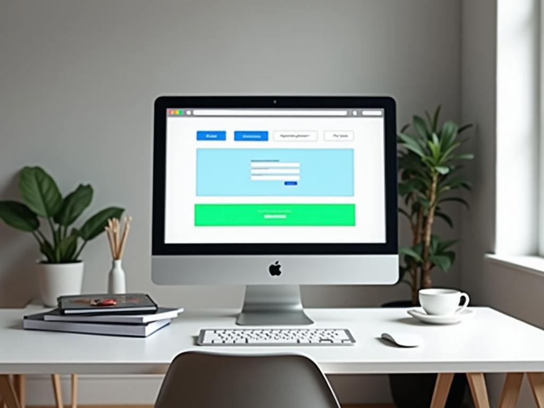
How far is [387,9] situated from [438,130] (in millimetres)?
598

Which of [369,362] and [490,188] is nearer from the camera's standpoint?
[369,362]

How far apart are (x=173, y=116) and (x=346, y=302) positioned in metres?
1.87

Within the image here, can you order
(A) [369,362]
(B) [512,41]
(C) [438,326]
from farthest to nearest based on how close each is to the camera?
(B) [512,41] → (C) [438,326] → (A) [369,362]

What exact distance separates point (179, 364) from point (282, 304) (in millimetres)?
671

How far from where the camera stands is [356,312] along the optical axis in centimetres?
216

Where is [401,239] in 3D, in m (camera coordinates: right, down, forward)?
(0.60, 0.16, 3.65)

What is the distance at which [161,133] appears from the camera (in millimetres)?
1966

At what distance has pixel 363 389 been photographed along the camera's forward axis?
142 inches

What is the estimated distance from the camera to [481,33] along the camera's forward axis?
3.35 m

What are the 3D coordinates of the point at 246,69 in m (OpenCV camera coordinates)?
(-0.12, -0.60, 3.57)

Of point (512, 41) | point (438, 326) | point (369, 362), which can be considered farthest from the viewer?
point (512, 41)

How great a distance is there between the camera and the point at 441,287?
12.0 feet

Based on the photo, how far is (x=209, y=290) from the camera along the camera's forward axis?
142 inches

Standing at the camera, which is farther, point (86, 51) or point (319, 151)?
point (86, 51)

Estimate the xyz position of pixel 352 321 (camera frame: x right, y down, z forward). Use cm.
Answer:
(20, 30, 201)

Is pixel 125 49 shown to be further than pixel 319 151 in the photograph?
Yes

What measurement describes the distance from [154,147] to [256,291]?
1.45 ft

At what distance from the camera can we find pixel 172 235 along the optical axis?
6.41 feet

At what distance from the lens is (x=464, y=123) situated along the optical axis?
3576mm

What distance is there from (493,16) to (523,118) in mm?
432

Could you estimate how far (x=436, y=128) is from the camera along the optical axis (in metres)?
3.65

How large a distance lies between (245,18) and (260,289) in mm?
1889
